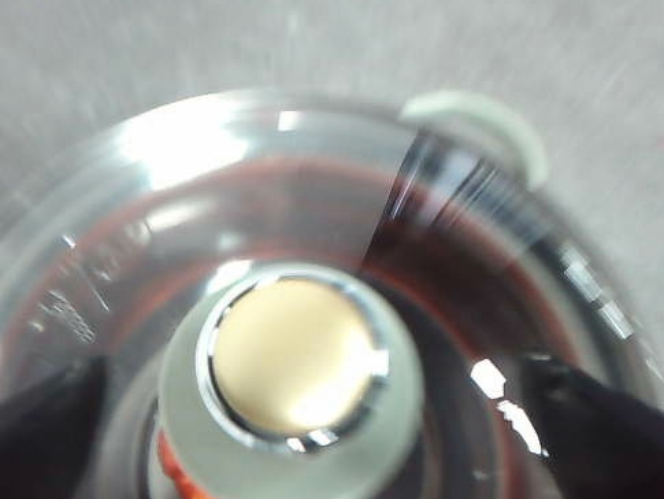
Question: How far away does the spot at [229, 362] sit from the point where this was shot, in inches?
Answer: About 6.0 inches.

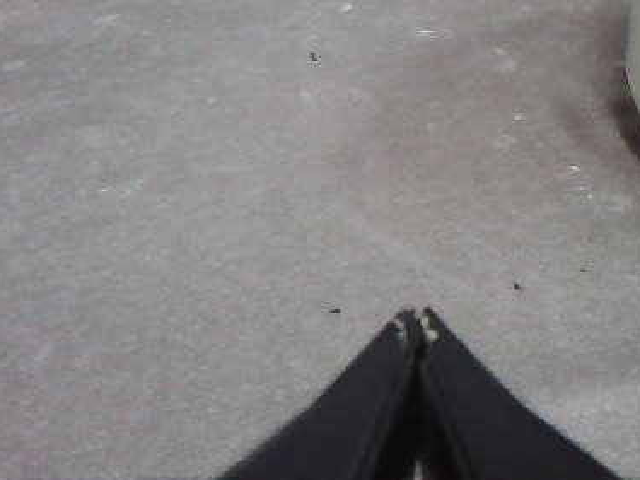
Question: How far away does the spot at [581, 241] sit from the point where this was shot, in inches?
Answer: About 12.6 inches.

